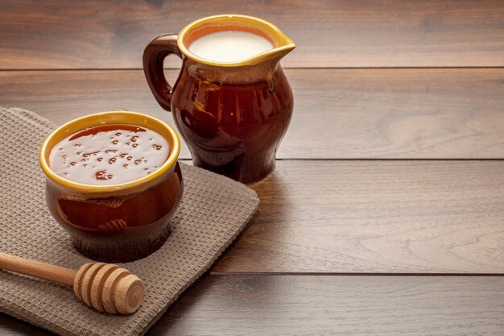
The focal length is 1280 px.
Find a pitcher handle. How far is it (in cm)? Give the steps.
Location: (156, 67)
Endpoints: (160, 35), (161, 106)
Apparent span = √((161 − 160)² + (106 − 35)²) = 71 px
True span ≈ 4.9 cm
Distance = focal length × true span / apparent span = 1280 × 4.9 / 71 = 88.3 cm
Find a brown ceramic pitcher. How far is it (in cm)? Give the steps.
Location: (225, 97)
Endpoints: (188, 24), (266, 174)
Apparent span = √((266 − 188)² + (174 − 24)²) = 169 px
True span ≈ 11.0 cm
Distance = focal length × true span / apparent span = 1280 × 11.0 / 169 = 83.3 cm
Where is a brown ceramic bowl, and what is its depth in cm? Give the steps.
Location: (118, 203)
Endpoints: (101, 113), (126, 261)
Apparent span = √((126 − 101)² + (261 − 113)²) = 150 px
True span ≈ 9.0 cm
Distance = focal length × true span / apparent span = 1280 × 9.0 / 150 = 76.8 cm
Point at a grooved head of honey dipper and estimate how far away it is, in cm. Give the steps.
Location: (109, 288)
Endpoints: (75, 277), (142, 299)
Apparent span = √((142 − 75)² + (299 − 277)²) = 71 px
True span ≈ 4.1 cm
Distance = focal length × true span / apparent span = 1280 × 4.1 / 71 = 73.9 cm
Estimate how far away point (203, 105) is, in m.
0.830
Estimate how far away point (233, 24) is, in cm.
87.0
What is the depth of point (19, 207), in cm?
82.8
